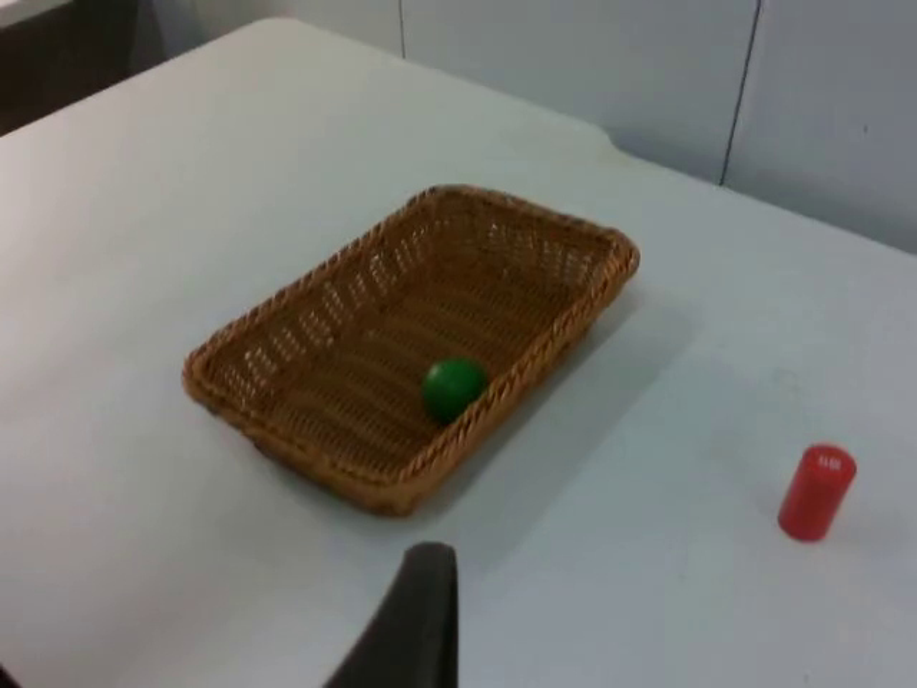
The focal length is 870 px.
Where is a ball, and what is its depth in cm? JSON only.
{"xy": [454, 386], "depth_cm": 56.8}
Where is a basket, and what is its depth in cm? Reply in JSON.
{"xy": [530, 215], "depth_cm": 68.4}
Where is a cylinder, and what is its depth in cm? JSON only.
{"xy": [817, 492], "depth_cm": 49.6}
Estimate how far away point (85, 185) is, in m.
0.843
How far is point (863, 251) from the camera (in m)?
0.741
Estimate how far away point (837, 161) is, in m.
0.763
